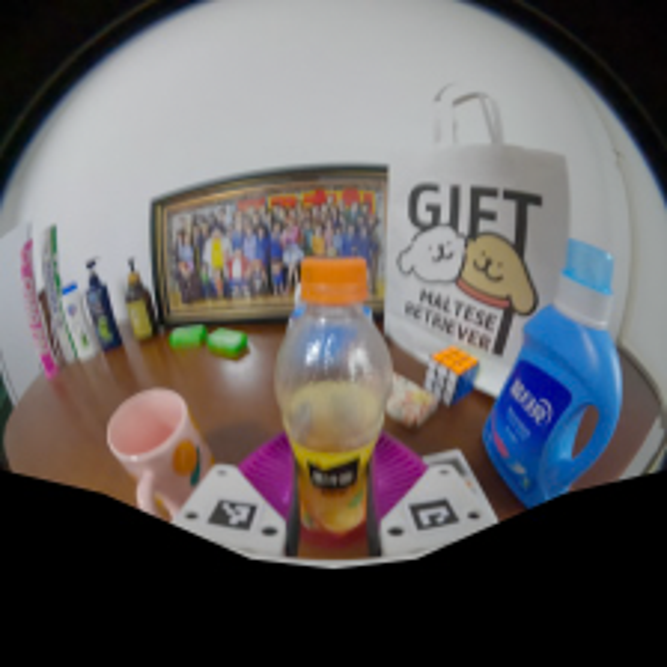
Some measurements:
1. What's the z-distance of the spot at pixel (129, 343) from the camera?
51.1 cm
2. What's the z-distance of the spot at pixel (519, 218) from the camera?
22.6 cm
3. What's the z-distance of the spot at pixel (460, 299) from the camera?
33.9 cm
